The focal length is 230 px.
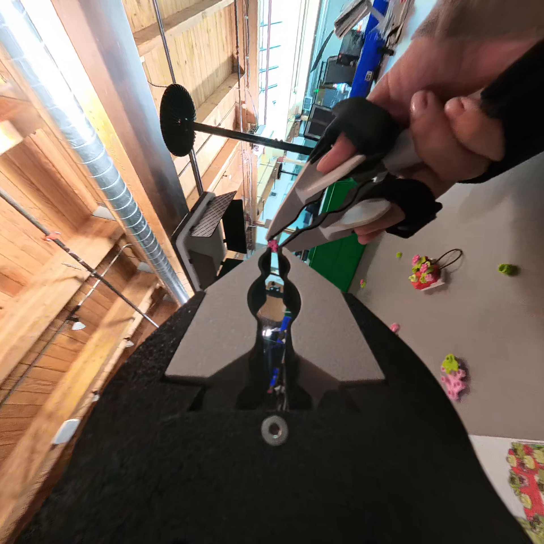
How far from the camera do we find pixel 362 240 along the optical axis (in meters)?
0.18

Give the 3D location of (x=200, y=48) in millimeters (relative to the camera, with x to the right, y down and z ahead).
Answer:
(-1238, -3859, 3933)

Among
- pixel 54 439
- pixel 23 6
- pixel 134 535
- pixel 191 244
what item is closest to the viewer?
pixel 134 535

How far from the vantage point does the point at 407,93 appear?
135 mm

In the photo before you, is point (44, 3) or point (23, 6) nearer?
point (23, 6)

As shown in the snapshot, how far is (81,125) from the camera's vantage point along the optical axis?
5.261ft

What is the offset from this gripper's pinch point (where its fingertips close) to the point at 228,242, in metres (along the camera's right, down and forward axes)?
(-0.152, -0.087, 0.644)

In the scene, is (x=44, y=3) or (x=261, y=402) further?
(x=44, y=3)

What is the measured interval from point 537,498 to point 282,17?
726.2cm

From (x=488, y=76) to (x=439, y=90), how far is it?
0.02 m

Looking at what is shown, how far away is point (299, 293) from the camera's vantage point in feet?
0.31

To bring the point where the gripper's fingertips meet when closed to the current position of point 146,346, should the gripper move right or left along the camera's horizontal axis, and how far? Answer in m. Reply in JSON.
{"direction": "left", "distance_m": 0.040}

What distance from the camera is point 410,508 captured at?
0.131ft

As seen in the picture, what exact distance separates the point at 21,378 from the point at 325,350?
12.088ft

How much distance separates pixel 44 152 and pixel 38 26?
3.510ft

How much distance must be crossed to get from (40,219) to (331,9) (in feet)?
20.66

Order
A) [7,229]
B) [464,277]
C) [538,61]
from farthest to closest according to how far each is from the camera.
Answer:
[7,229]
[464,277]
[538,61]

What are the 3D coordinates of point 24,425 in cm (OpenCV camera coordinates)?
(-286.6, 178.3, 264.3)

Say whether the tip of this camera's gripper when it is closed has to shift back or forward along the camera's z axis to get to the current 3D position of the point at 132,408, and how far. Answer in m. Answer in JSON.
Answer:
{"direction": "back", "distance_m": 0.095}

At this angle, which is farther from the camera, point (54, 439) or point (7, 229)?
point (54, 439)

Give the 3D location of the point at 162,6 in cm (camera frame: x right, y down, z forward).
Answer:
(-143.0, -346.9, 298.1)

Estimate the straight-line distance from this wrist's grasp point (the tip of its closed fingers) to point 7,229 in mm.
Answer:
3009

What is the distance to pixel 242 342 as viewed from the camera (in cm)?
7.4

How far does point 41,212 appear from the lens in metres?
2.23

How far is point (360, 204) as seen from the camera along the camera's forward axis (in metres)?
0.16

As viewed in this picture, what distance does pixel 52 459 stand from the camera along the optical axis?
3.11 m

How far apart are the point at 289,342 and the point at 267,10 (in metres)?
7.28
